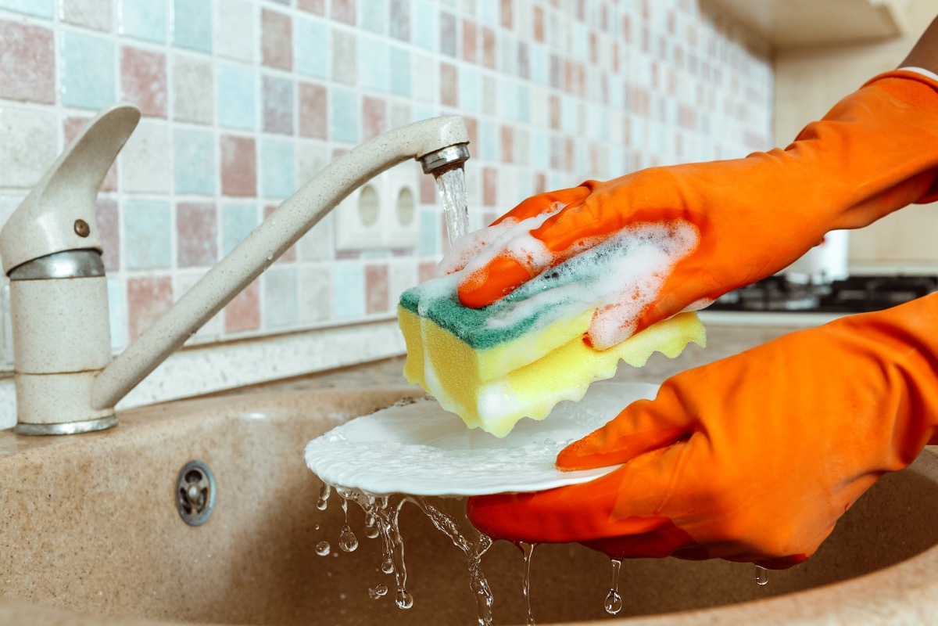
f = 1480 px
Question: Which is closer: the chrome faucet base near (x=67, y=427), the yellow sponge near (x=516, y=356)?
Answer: the yellow sponge

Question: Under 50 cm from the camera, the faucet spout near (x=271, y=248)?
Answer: no

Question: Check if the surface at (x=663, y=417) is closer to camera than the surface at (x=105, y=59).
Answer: yes

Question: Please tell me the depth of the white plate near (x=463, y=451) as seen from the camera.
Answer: ~63.8 cm

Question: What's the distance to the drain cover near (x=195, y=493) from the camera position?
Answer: ~77.4 cm

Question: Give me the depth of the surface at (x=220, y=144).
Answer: ~88.6 cm

